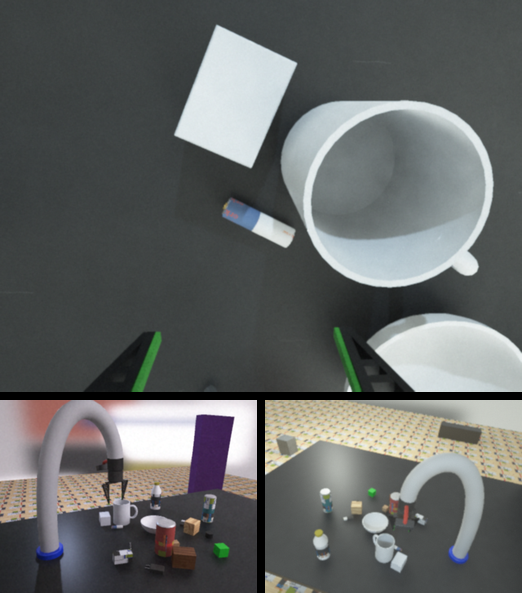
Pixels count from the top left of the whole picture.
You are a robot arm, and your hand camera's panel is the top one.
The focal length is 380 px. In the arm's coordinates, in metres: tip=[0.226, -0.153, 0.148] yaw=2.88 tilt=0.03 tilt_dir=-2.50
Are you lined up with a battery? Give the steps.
Battery: at (258, 222)
Spot straight below the gripper: (246, 228)
Error right in the picture ≈ 0.007 m
Error up in the picture ≈ 0.005 m
Picture right, in the arm's axes = (cos(yaw), sin(yaw)) = (cos(2.88), sin(2.88)) = (-0.966, 0.259)
Picture up, in the arm's axes = (-sin(yaw), cos(yaw)) = (-0.259, -0.966)
Move = error right × picture right + error up × picture up = 0.007 × (-0.966, 0.259) + 0.005 × (-0.259, -0.966) = (-0.008, -0.003) m
New position = tip + move = (0.226, -0.153) + (-0.008, -0.003) = (0.218, -0.156) m
Distance to move = √((-0.008)² + (-0.003)²) = 0.009 m
Lined up (within 0.02 m)? 0.009 < 0.02, so yes
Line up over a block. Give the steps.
Block: at (234, 97)
Spot straight below the gripper: (246, 228)
Error right in the picture ≈ -0.005 m
Error up in the picture ≈ 0.086 m
Picture right, in the arm's axes = (cos(yaw), sin(yaw)) = (cos(2.88), sin(2.88)) = (-0.966, 0.259)
Picture up, in the arm's axes = (-sin(yaw), cos(yaw)) = (-0.259, -0.966)
Move = error right × picture right + error up × picture up = -0.005 × (-0.966, 0.259) + 0.086 × (-0.259, -0.966) = (-0.017, -0.084) m
New position = tip + move = (0.226, -0.153) + (-0.017, -0.084) = (0.209, -0.237) m
Distance to move = √((-0.017)² + (-0.084)²) = 0.086 m
Lined up before moving (within 0.02 m)? 0.086 ≥ 0.02, so no
